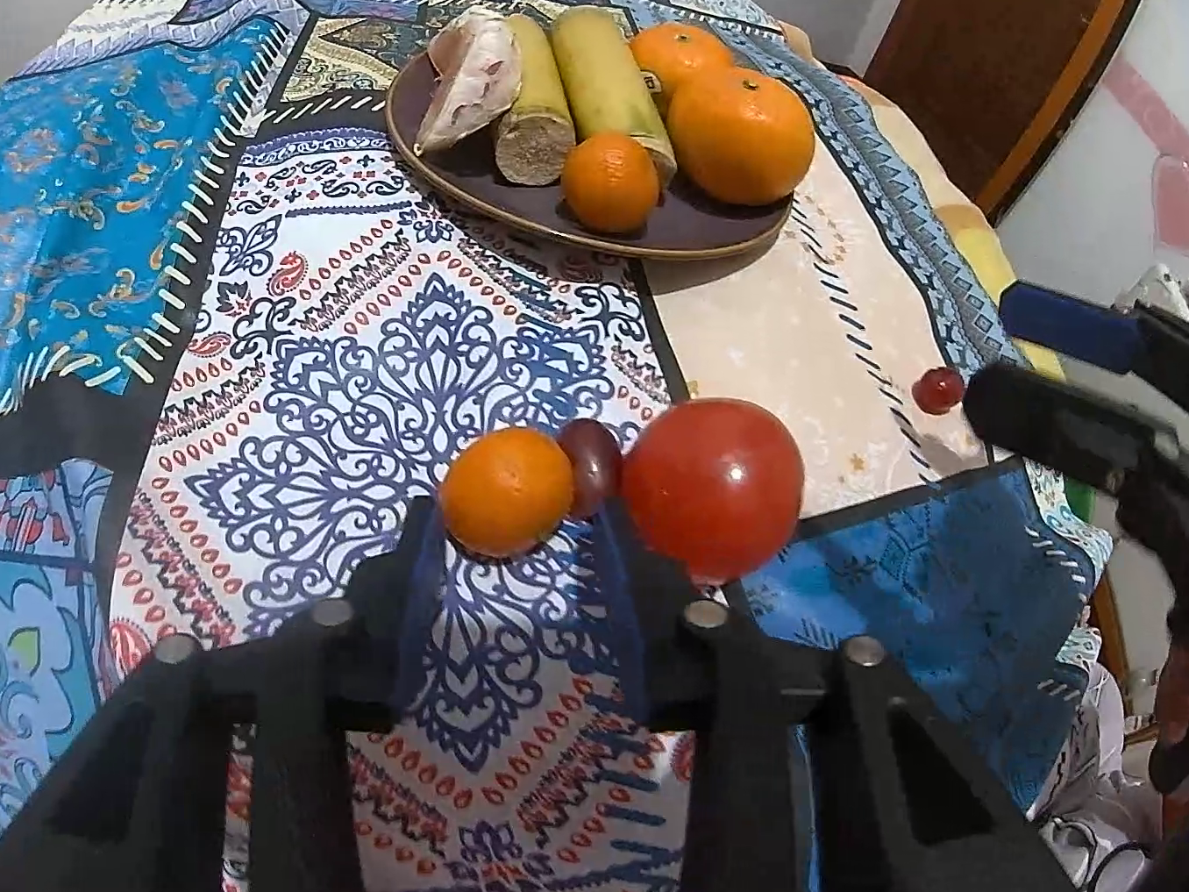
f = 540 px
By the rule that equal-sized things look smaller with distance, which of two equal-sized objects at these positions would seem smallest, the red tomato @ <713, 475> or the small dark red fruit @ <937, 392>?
the small dark red fruit

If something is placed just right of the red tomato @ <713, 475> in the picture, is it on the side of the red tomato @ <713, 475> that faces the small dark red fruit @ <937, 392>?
yes

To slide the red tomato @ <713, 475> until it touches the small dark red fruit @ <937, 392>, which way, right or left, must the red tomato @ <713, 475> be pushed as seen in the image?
right

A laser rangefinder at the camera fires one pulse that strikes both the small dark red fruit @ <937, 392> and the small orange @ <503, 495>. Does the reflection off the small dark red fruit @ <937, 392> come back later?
yes

